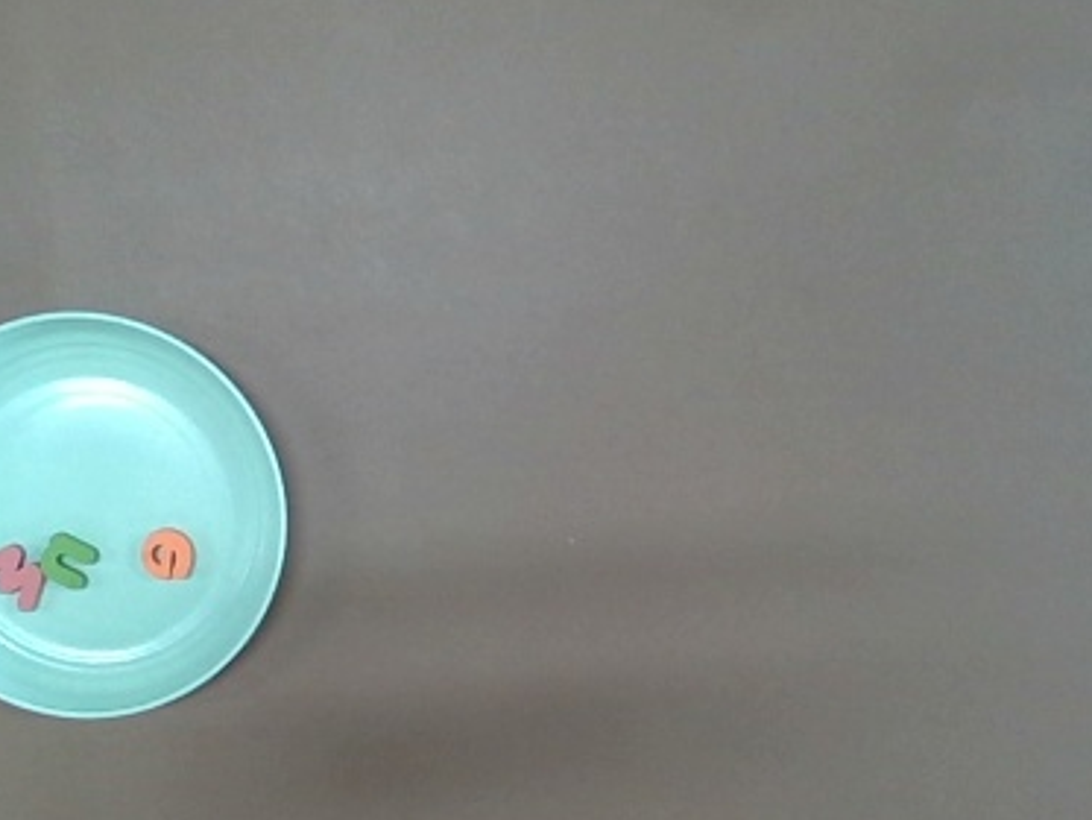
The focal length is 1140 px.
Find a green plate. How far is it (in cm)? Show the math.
Location: (86, 417)
Edges: (16, 320), (146, 709)
Size in the image = √((146 - 16)² + (709 - 320)²) = 410 px
Real size ≈ 19.9 cm
Depth = focal length × real size / size in the image = 1140 × 19.9 / 410 = 55.3 cm
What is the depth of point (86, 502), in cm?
56.7
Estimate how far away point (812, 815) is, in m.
0.593
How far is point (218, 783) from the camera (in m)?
0.591
